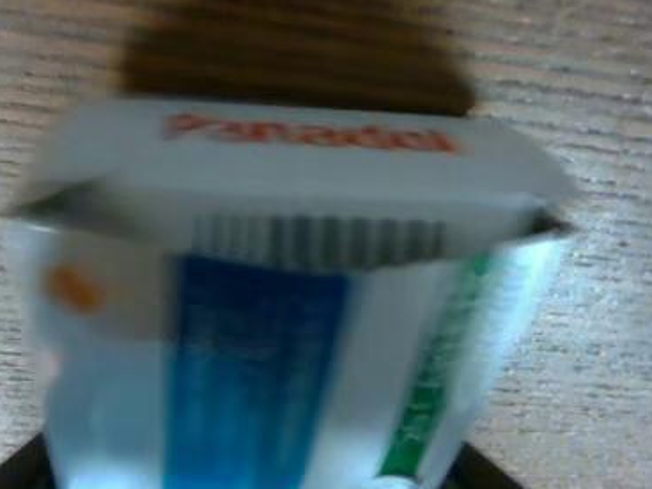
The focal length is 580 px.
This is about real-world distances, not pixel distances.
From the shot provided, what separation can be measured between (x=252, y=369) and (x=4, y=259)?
0.159ft

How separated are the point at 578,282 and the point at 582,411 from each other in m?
0.034

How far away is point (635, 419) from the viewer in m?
0.116

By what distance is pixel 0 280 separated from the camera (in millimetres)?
79

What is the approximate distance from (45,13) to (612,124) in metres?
0.070

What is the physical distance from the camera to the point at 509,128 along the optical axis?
0.073 metres

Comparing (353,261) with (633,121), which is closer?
(353,261)

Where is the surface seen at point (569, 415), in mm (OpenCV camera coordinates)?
(45, 32, 114)

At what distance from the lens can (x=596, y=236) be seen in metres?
0.088

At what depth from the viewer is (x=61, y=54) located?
62mm

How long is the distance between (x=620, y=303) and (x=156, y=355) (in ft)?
0.253

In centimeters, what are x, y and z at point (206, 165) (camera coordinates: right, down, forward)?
(-1.0, -0.7, 4.8)

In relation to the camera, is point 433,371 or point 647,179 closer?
point 433,371

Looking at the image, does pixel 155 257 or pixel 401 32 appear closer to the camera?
pixel 155 257

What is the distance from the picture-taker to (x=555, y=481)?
127 millimetres

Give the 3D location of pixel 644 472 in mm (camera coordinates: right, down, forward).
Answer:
(65, 47, 128)

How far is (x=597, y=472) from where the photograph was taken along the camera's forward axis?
12.6cm

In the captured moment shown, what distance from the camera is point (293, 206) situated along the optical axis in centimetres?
4.6

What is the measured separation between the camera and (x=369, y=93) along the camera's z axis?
7.0cm

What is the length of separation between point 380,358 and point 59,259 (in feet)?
0.095
